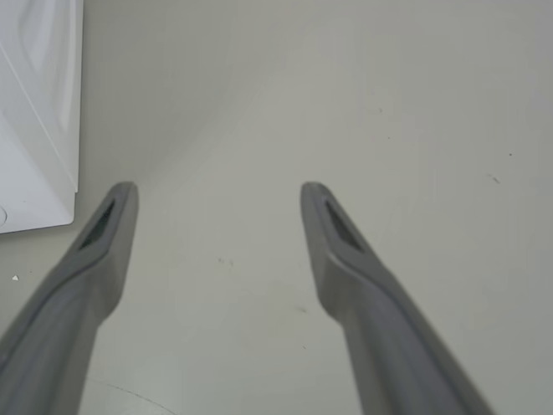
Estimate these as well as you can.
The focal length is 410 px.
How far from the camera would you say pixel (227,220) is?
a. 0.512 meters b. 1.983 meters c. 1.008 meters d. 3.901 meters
a.
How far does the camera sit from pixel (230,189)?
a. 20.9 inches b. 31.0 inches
a.
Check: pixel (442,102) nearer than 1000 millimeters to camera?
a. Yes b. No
a.
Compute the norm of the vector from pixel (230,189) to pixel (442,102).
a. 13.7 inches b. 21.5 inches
a.
